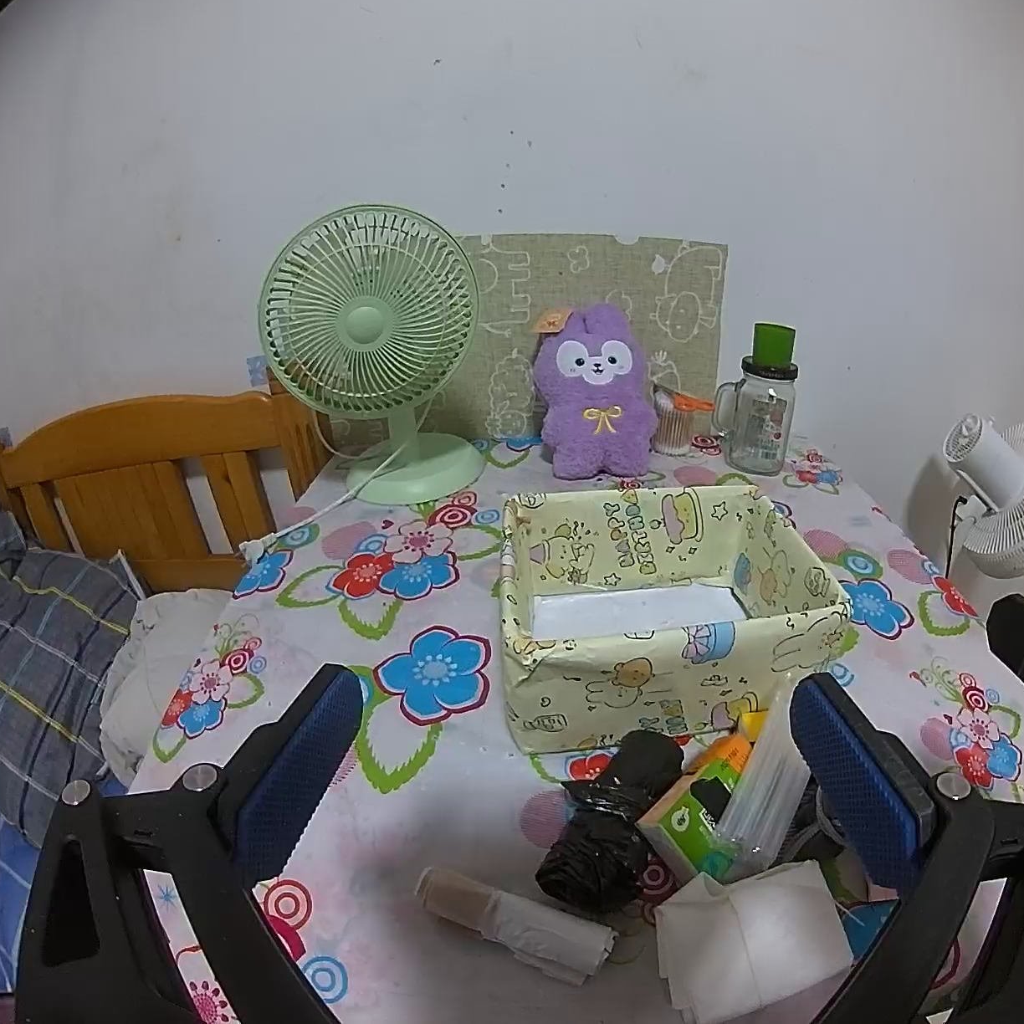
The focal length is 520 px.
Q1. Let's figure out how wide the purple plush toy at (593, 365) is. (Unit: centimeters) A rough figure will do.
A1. 12

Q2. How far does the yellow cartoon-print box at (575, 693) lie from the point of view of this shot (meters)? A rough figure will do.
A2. 0.26

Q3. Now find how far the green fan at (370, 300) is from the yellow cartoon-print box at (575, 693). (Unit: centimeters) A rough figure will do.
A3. 37

